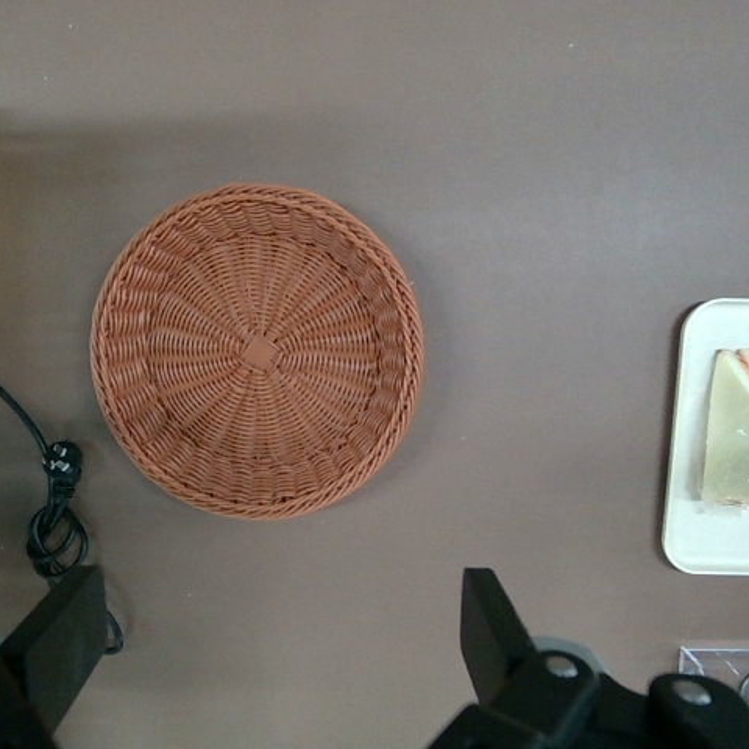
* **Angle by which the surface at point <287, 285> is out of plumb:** 88 degrees
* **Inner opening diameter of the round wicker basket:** 27.5 cm
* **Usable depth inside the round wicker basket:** 4.2 cm
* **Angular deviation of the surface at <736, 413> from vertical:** 90 degrees
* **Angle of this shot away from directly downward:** 7 degrees
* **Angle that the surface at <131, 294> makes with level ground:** 51 degrees
